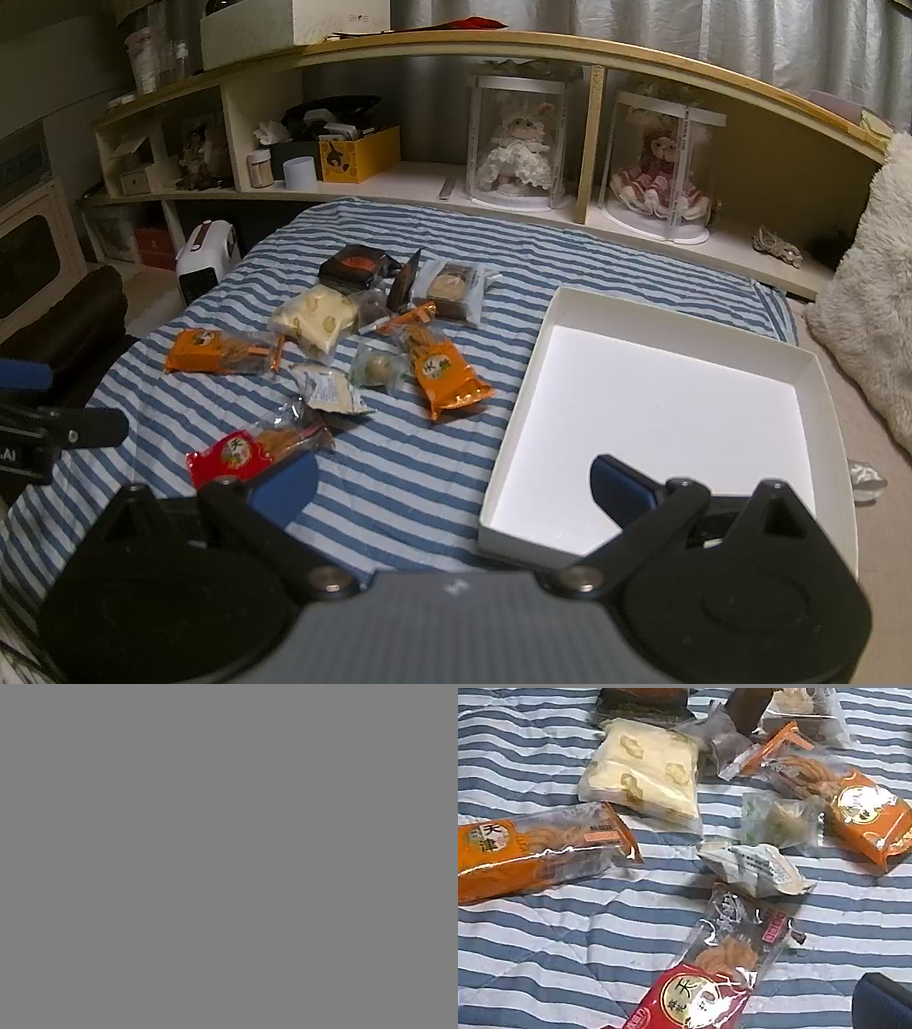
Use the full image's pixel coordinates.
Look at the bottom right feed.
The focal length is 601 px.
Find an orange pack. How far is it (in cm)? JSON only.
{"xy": [523, 857], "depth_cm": 34.5}
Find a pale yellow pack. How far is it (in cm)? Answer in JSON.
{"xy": [645, 778], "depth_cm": 40.4}
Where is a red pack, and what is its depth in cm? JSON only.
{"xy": [697, 1007], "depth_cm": 29.2}
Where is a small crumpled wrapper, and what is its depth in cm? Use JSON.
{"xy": [756, 866], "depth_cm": 33.7}
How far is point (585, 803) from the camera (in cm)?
40.7
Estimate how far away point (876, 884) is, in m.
0.390
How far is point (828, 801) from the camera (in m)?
0.409
